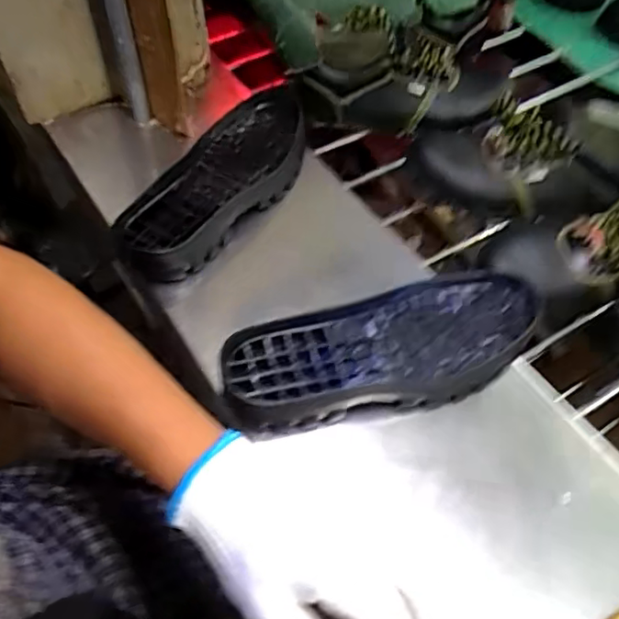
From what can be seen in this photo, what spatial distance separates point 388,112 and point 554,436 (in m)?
0.417

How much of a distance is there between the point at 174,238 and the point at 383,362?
8.92 inches

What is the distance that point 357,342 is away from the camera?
513 millimetres

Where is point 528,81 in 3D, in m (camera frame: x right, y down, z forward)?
(0.301, -0.313, 0.825)

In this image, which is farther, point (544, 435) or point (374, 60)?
point (374, 60)

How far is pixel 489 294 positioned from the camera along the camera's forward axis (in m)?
0.545

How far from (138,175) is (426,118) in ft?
1.127

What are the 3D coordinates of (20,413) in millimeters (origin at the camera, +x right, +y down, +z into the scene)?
(-517, 187, 1074)

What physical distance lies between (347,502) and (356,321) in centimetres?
15.2

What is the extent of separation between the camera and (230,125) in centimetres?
66.5

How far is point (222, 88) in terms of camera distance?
734 millimetres

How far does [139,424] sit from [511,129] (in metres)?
0.465

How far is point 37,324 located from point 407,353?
289 millimetres

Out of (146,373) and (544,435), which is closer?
(146,373)

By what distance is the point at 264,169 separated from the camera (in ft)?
2.065

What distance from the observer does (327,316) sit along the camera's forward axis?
51.2 cm

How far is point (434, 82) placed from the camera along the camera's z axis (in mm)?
687

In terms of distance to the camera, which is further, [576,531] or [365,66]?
[365,66]

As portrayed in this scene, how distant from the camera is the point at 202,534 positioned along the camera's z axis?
1.219ft

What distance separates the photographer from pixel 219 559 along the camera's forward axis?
14.30 inches

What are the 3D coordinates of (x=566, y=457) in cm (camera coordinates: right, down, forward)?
(19.9, 11.5, 46.4)

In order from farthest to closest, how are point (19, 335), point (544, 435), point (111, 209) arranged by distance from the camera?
point (111, 209) → point (544, 435) → point (19, 335)

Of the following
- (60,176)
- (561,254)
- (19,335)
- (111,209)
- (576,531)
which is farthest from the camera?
(60,176)
